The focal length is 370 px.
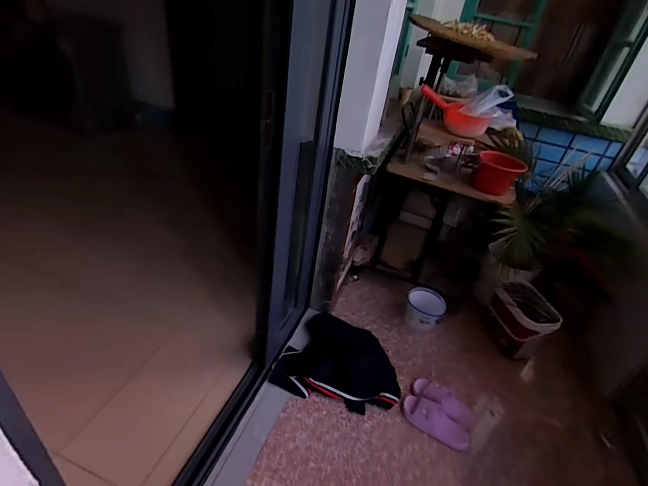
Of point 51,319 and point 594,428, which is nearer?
point 594,428

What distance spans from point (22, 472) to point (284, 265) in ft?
3.254

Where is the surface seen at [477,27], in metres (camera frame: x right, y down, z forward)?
(0.590, -0.832, 1.435)

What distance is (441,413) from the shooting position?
1483 mm

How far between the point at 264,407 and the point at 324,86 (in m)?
1.192

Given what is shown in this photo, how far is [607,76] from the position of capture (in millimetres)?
2063

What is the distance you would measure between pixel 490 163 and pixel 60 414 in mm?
1880

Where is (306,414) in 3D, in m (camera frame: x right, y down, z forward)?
(-0.068, 0.668, 1.451)

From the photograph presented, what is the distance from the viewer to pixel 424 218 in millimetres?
2461

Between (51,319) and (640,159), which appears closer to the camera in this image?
(51,319)

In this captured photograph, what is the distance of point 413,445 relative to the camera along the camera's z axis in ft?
4.591

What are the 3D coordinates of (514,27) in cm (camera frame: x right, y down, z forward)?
(117.2, -133.1, 229.5)

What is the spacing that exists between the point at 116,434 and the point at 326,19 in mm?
1537

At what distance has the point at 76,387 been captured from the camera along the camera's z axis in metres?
1.385

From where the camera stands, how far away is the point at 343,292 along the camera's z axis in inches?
81.19

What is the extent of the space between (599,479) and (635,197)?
1327 millimetres

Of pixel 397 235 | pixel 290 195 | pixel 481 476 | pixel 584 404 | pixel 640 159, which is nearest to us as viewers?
pixel 290 195

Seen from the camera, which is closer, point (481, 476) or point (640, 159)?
point (481, 476)

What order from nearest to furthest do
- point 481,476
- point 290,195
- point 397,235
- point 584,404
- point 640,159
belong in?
point 290,195, point 481,476, point 584,404, point 397,235, point 640,159

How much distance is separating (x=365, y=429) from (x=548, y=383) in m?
0.840

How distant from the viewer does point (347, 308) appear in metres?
1.915

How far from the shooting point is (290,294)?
5.502 feet

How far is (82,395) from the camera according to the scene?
4.538 ft
